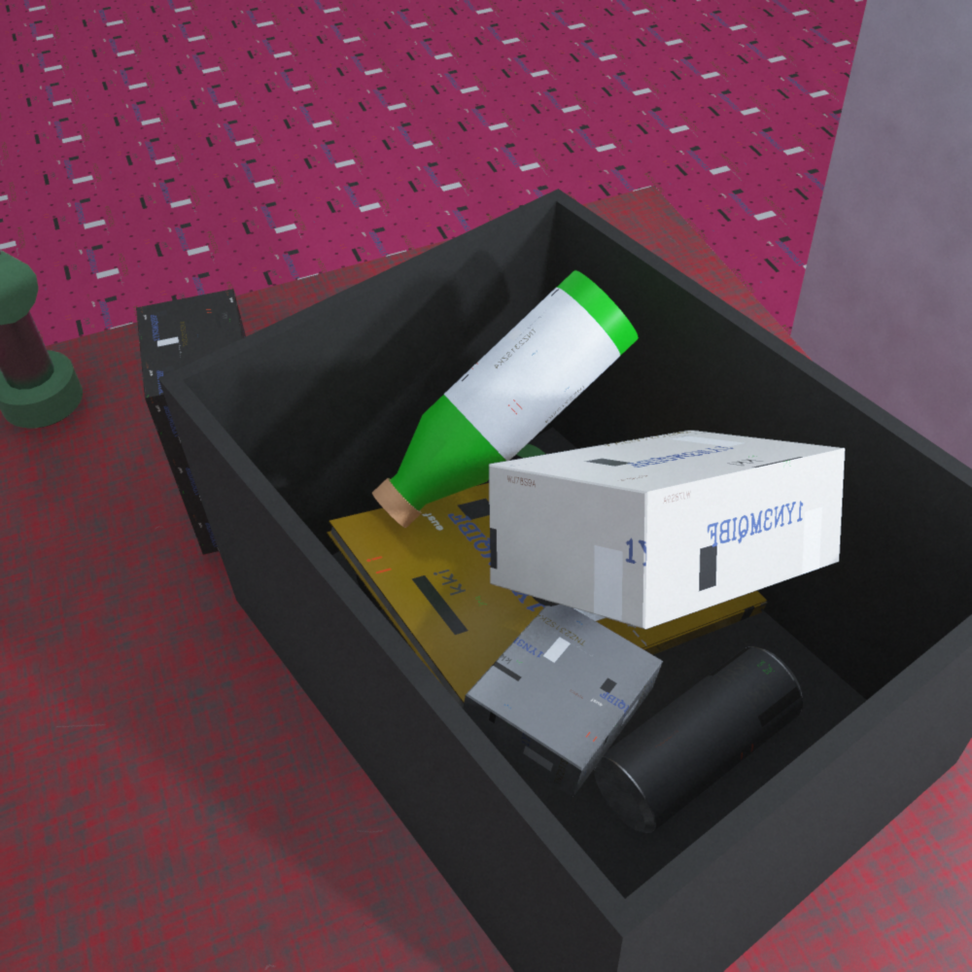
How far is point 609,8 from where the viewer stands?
111.33 inches

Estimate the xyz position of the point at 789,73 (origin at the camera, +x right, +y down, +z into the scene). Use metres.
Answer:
(0.719, -0.977, 2.574)

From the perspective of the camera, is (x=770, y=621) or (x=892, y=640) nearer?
(x=892, y=640)

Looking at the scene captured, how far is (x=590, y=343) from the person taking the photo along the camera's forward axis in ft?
2.090

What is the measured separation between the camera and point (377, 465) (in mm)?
784

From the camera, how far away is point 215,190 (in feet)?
7.646

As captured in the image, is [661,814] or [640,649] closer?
[640,649]

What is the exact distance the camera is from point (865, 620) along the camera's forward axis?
678 mm

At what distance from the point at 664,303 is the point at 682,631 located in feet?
0.676

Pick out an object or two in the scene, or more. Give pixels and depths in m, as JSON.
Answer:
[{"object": "box", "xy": [562, 695], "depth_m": 0.554}]

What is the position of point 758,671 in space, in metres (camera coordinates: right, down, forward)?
(0.169, 0.115, 0.675)

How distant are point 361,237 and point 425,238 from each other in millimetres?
131

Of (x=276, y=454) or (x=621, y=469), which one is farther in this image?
(x=276, y=454)

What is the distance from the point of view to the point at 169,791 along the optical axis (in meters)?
0.696

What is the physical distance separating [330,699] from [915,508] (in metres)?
0.360

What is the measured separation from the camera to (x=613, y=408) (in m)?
0.802

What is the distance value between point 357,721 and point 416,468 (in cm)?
15.3

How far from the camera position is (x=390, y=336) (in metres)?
0.713
